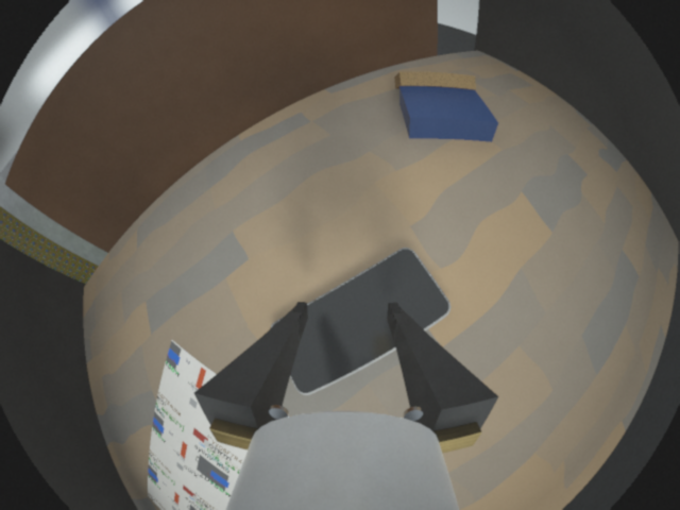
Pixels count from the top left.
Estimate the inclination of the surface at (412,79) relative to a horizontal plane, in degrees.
60°.

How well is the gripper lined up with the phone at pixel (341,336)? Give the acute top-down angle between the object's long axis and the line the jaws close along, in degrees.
30°.

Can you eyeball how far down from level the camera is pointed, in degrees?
65°.

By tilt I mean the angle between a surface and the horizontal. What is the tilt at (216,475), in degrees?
0°.

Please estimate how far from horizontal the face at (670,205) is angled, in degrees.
90°.

